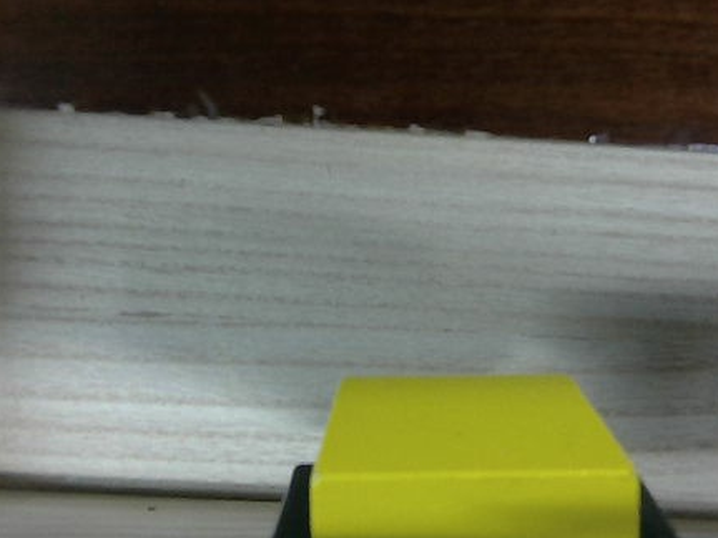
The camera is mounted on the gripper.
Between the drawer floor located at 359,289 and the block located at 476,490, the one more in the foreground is the block.
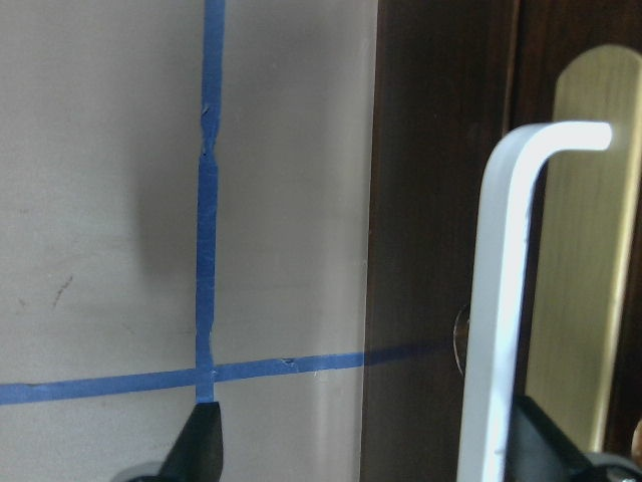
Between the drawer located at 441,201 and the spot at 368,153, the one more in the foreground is the drawer located at 441,201.
